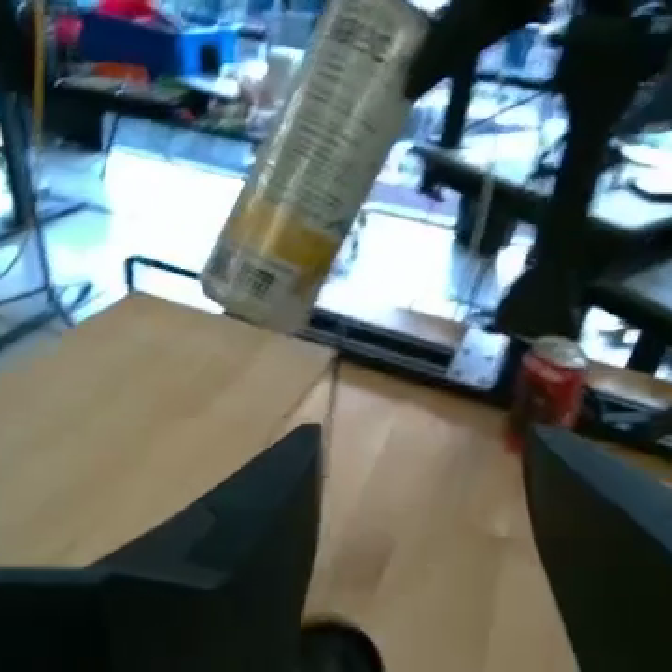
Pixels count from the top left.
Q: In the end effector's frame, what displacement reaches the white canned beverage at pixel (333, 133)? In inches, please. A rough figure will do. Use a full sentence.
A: Along the gripper's own axes, the white canned beverage at pixel (333, 133) is offset from the fingertips by 1 in left, 2 in up and 7 in forward.
